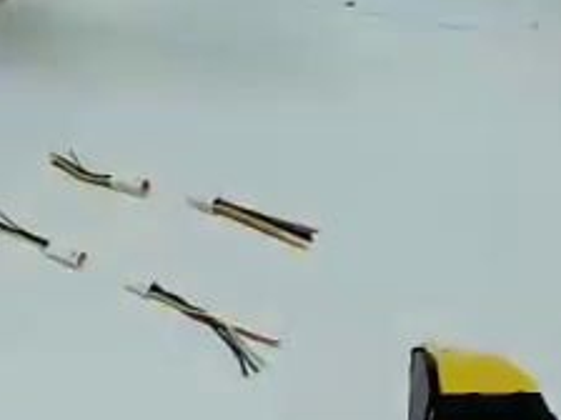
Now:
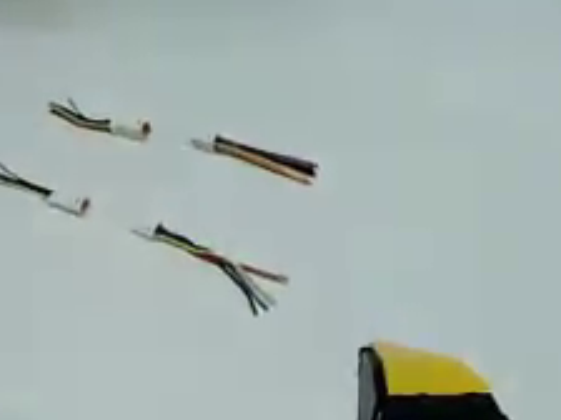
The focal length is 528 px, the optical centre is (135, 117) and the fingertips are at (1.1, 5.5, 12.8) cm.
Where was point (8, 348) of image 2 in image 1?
out of view
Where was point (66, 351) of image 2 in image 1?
[52, 401]
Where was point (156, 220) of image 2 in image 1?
[152, 278]
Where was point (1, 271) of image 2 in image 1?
out of view
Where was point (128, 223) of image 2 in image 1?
[123, 279]
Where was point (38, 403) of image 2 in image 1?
out of view
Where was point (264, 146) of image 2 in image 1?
[263, 210]
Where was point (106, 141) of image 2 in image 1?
[105, 195]
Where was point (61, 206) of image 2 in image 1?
[57, 257]
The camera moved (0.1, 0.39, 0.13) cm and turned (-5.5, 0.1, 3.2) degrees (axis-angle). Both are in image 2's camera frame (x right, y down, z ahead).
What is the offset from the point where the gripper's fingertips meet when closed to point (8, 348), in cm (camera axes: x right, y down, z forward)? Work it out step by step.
In image 1: out of view, so can't triangulate
Depth by eye ≈ 25.0 cm
Right of the camera ≈ -6.6 cm
Down from the camera ≈ 12.1 cm
From the fingertips = (right, down, depth) − fingertips = (-6.6, 12.1, 25.0) − (1.1, 5.5, 12.8) = (-7.7, 6.6, 12.2) cm
Between the fingers? no
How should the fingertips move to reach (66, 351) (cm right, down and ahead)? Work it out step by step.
In image 1: (52, 401)
Lens distortion: too large to triangulate
Depth by eye ≈ 24.2 cm
Right of the camera ≈ -3.4 cm
Down from the camera ≈ 11.7 cm
From the fingertips = (right, down, depth) − fingertips = (-3.4, 11.7, 24.2) − (1.1, 5.5, 12.8) = (-4.5, 6.2, 11.4) cm
Between the fingers? no
